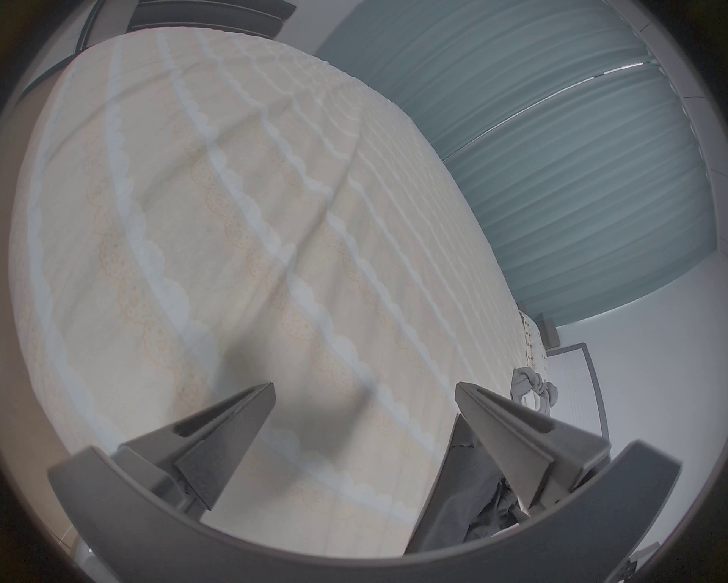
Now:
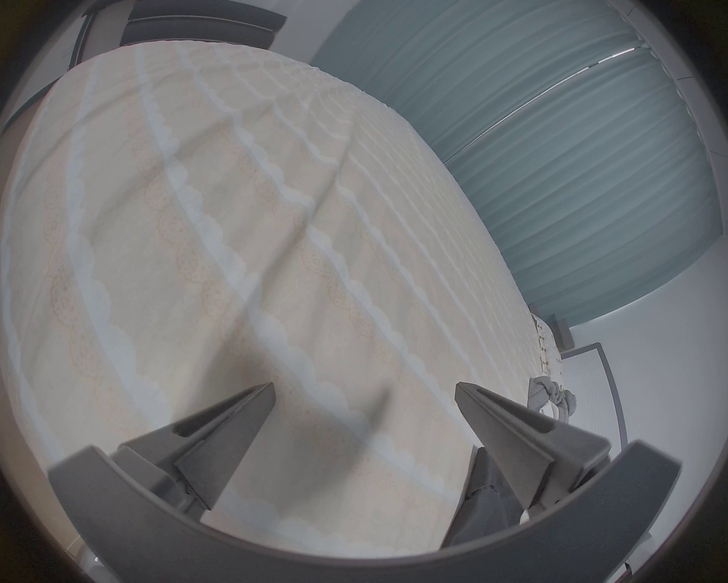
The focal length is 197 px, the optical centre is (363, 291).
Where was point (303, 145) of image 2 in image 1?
[320, 141]
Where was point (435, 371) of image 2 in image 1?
[426, 341]
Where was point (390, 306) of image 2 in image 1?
[390, 283]
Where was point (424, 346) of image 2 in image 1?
[417, 319]
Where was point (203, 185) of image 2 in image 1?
[241, 170]
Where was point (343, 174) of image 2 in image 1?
[353, 169]
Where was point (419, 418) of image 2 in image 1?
[413, 378]
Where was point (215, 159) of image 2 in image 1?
[249, 148]
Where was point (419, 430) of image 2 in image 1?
[413, 388]
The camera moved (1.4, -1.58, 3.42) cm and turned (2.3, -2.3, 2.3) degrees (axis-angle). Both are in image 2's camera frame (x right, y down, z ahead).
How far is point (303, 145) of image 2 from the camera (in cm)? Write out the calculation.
In image 1: (320, 141)
Lens distortion: too large to triangulate
Depth ≈ 18.5 cm
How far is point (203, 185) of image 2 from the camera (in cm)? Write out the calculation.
In image 1: (241, 170)
Lens distortion: too large to triangulate
Depth ≈ 10.5 cm
